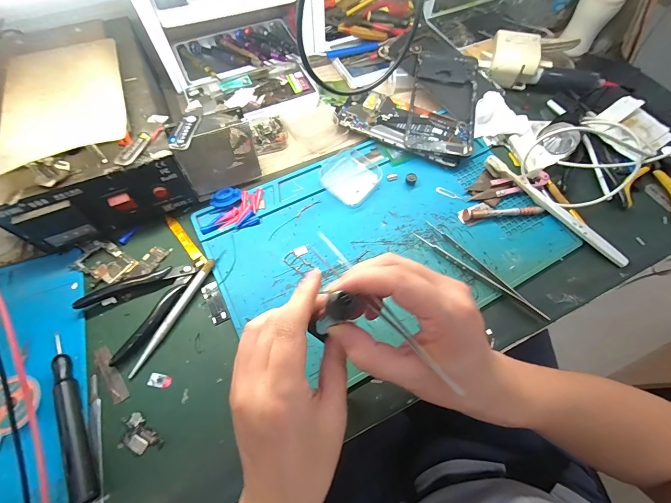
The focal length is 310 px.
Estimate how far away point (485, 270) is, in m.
0.32
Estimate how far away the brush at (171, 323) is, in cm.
30.8
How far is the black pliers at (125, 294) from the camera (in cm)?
31.5
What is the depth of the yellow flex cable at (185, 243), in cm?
34.6
